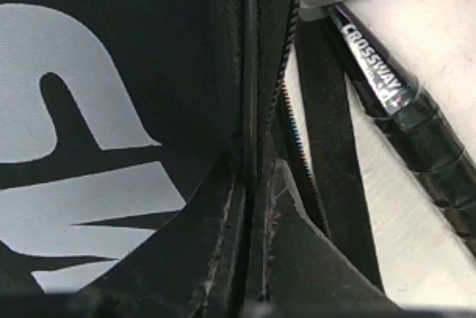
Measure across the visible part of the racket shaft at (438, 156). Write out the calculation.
Actual size: about 2.4 cm
Edges: (414, 174), (460, 141)
Size in the image = sqrt((460 - 414)^2 + (174 - 141)^2) = 57 px
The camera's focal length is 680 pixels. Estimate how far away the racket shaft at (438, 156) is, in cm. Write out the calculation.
Depth = focal length * actual size / size in the image = 680 * 2.4 / 57 = 28.6 cm
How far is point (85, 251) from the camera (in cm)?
23.9
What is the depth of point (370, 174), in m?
0.296
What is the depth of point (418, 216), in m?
0.317
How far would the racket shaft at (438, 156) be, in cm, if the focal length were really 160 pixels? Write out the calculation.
Depth = focal length * actual size / size in the image = 160 * 2.4 / 57 = 6.7 cm
